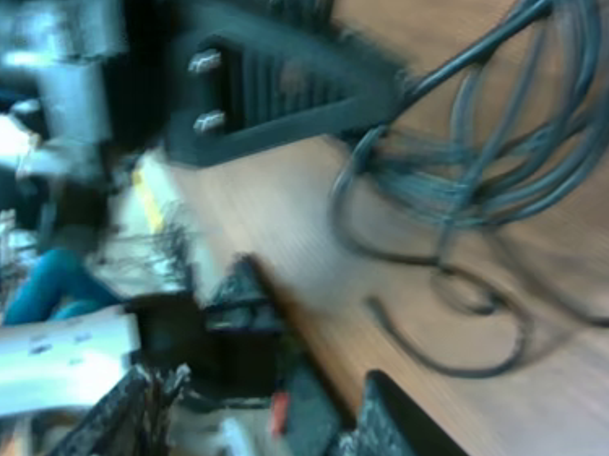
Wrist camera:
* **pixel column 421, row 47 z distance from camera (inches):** 18
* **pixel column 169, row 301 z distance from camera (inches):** 17
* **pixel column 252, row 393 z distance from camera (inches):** 18
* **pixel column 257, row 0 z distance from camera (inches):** 7
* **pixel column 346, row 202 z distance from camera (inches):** 19
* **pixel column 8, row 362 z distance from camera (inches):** 14
